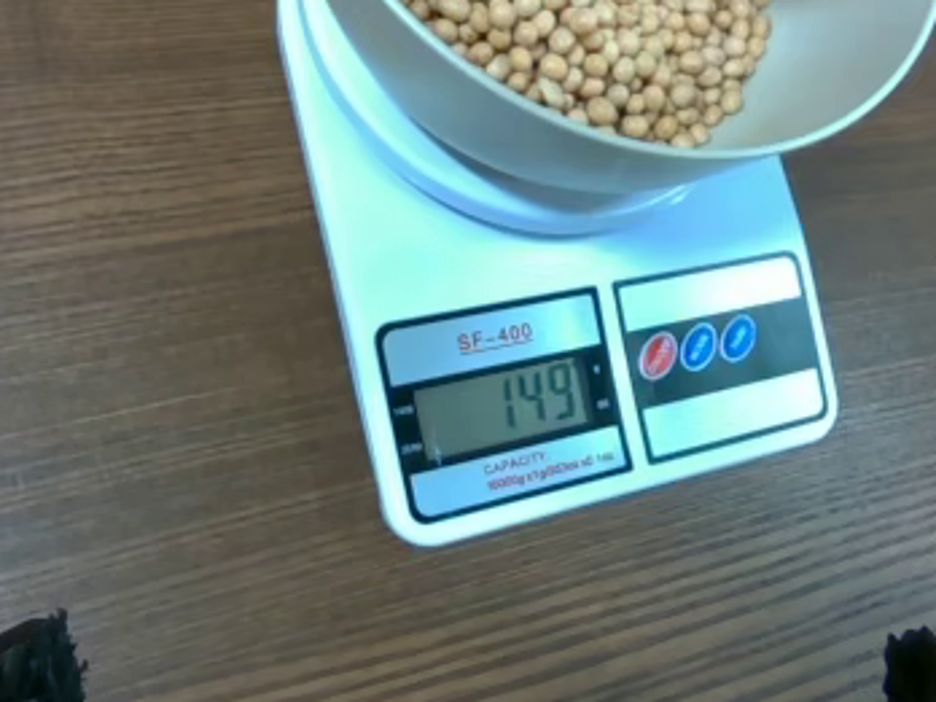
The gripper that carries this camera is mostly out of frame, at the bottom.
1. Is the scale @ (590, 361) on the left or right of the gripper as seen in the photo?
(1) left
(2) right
2
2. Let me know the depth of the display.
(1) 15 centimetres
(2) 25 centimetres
2
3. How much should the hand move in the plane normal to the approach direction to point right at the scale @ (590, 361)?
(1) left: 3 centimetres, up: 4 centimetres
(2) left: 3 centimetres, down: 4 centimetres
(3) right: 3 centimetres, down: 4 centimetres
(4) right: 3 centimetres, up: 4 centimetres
3
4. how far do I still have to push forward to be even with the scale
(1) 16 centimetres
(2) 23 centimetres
1
